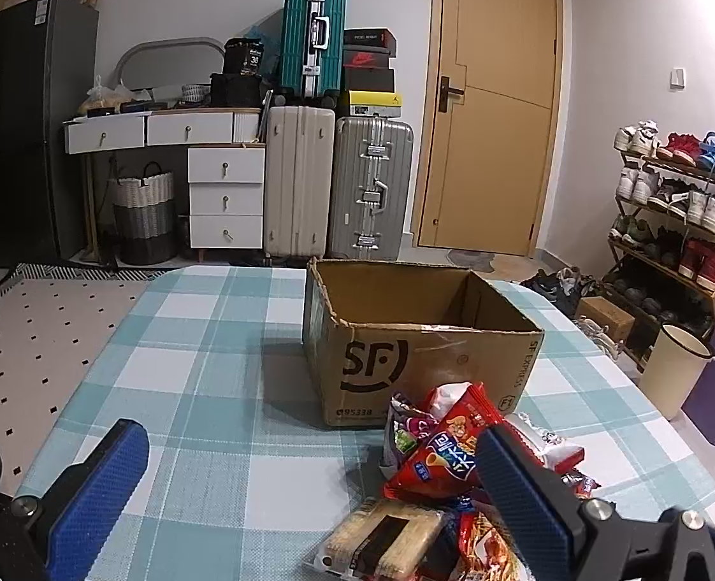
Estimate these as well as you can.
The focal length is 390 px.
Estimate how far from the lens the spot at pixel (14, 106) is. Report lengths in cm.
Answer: approx. 128.9 cm
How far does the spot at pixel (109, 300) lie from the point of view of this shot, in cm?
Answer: approx. 165.6 cm
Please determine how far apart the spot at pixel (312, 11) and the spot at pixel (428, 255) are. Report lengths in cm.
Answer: approx. 169.2 cm
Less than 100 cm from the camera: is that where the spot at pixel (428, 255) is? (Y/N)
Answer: N
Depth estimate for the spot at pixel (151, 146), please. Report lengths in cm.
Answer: approx. 178.1 cm
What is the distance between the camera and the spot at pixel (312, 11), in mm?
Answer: approx. 1739 mm
